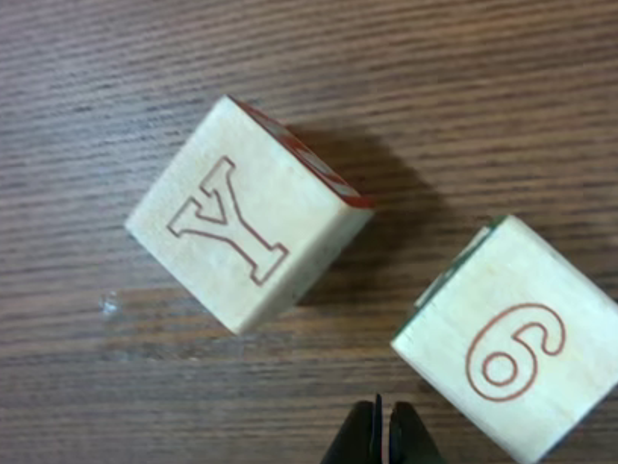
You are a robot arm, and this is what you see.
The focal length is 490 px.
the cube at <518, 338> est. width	0.031 m.
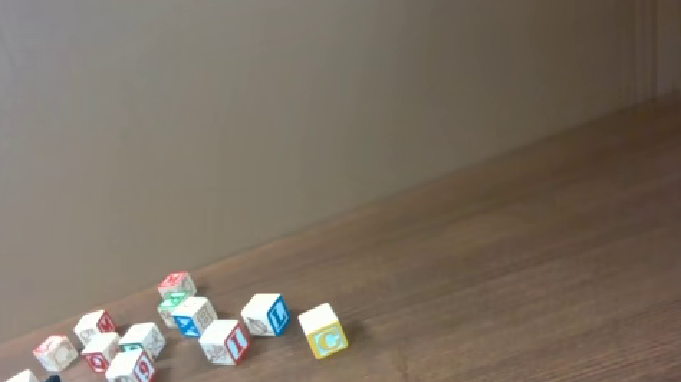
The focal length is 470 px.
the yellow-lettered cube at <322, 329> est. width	0.028 m.
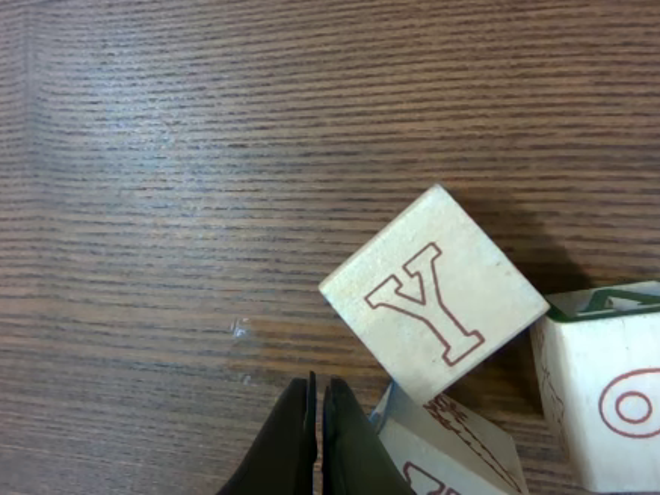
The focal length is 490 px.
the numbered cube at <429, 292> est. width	0.030 m.
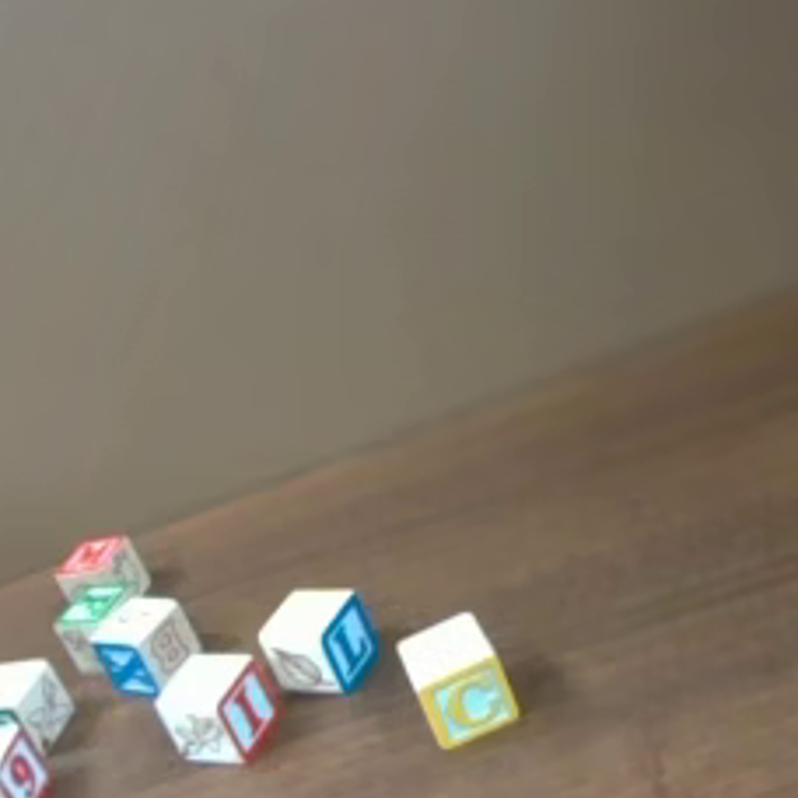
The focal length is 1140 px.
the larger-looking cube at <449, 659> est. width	0.030 m.
